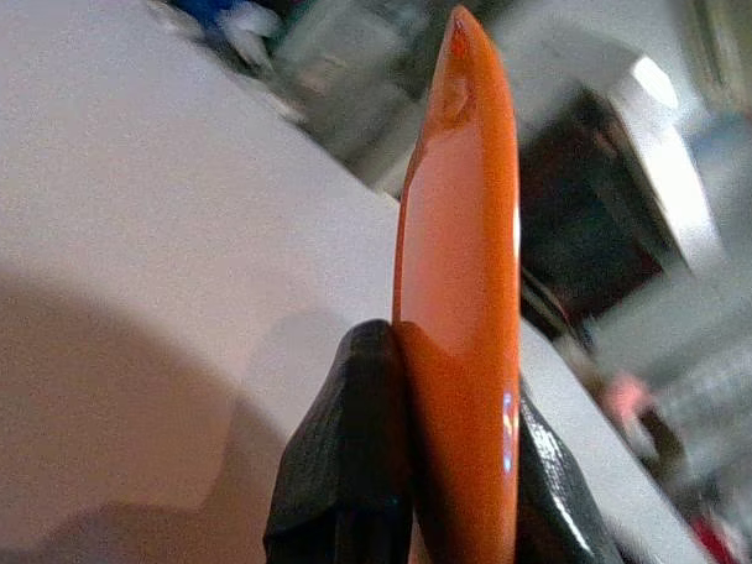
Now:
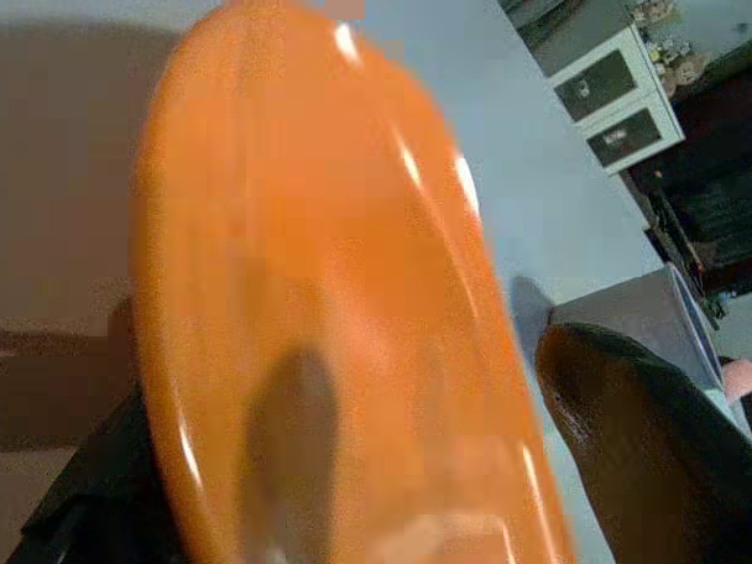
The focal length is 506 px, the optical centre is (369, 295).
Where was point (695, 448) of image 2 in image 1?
on the gripper
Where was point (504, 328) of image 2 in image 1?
hidden
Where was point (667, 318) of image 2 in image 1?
hidden
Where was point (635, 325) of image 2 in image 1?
hidden
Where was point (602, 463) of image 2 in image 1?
on the gripper
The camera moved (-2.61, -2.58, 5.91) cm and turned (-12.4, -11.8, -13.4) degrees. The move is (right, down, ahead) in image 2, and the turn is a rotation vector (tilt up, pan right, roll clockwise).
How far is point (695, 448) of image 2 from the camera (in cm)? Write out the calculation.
In image 1: it moves with the camera, so can't triangulate
Depth: about 6.4 cm
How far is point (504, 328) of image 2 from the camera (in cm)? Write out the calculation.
In image 1: hidden, so can't triangulate
Depth: about 22.4 cm
